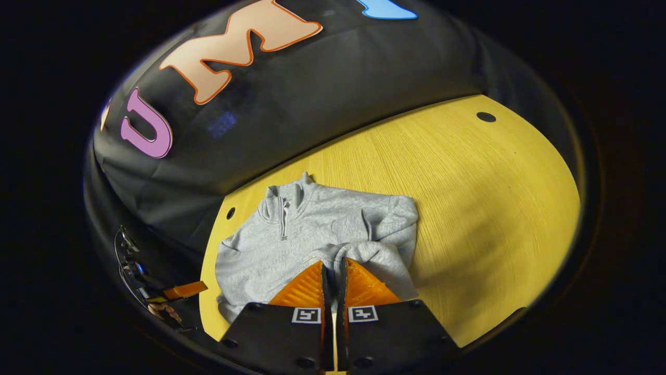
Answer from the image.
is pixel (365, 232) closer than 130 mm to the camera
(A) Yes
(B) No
(B) No
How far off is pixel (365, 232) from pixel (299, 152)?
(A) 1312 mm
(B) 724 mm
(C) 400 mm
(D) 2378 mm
(C) 400 mm
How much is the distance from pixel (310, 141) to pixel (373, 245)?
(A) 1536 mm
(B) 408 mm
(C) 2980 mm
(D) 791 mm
(B) 408 mm
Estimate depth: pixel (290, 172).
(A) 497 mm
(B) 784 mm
(A) 497 mm
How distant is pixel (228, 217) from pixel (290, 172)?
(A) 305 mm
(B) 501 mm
(A) 305 mm
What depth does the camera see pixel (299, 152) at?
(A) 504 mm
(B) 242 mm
(A) 504 mm
